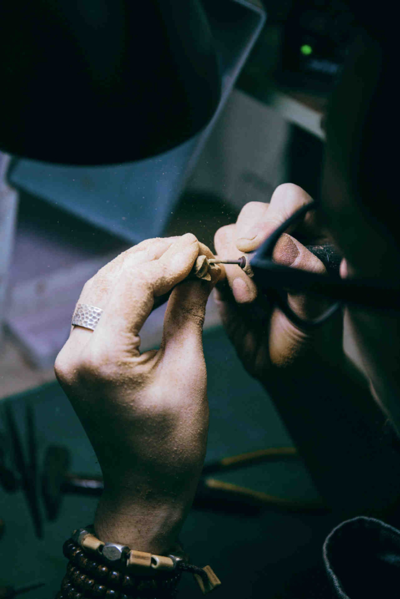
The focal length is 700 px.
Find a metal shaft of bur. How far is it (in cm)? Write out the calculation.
Pixel: (229, 261)
Edges: (208, 260), (245, 261)
Span in the image = sqrt((245 - 208)**2 + (261 - 260)**2) = 37 px
Real span ~ 2.0 cm
Depth = focal length * real span / span in the image = 700 * 2.0 / 37 = 37.8 cm
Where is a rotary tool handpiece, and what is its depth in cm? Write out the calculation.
Pixel: (317, 250)
Edges: (210, 262), (340, 256)
Span in the image = sqrt((340 - 210)**2 + (262 - 256)**2) = 130 px
Real span ~ 7.1 cm
Depth = focal length * real span / span in the image = 700 * 7.1 / 130 = 38.2 cm
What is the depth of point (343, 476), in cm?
43.0
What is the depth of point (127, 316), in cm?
35.1
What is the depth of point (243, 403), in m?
0.54
